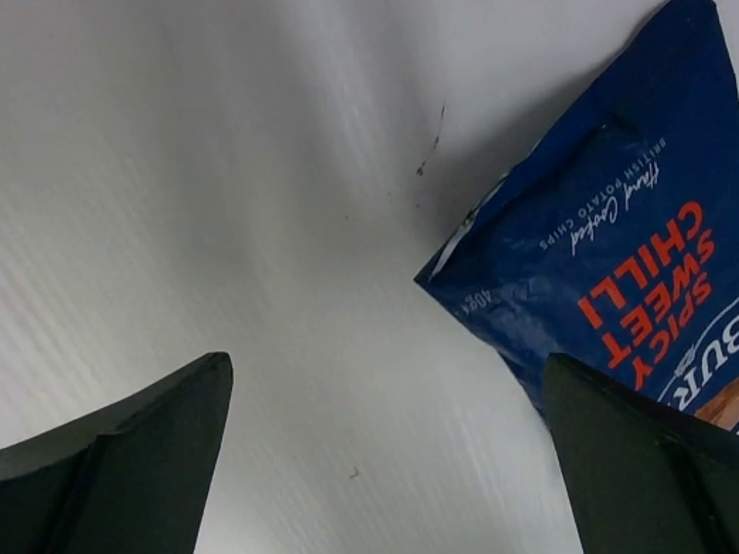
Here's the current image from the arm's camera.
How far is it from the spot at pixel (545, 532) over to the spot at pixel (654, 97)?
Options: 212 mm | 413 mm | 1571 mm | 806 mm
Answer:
212 mm
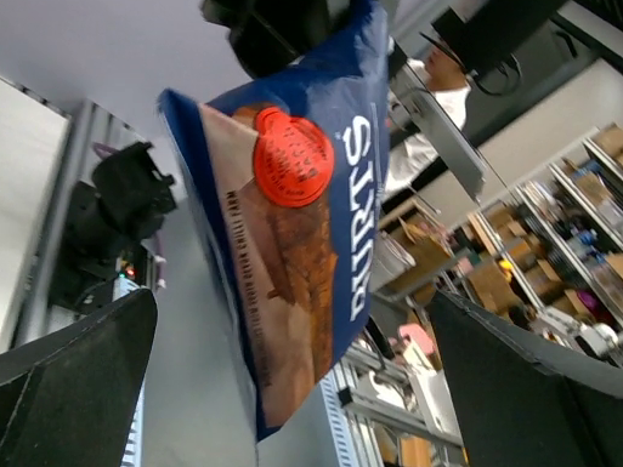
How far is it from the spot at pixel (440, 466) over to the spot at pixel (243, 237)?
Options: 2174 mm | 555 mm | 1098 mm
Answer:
1098 mm
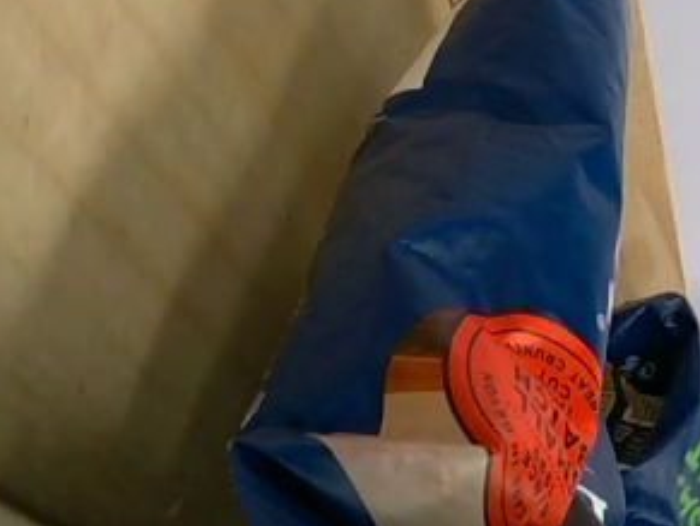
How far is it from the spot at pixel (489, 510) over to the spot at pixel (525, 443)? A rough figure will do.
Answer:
8 mm
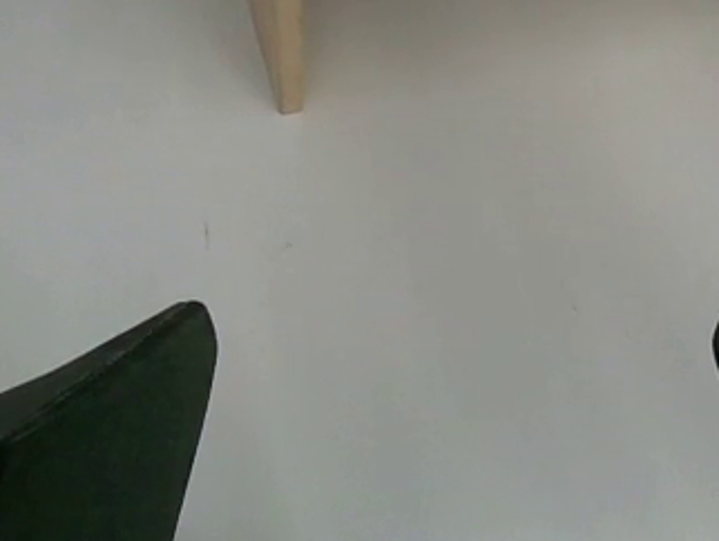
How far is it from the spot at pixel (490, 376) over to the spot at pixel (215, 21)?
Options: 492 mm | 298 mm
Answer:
298 mm
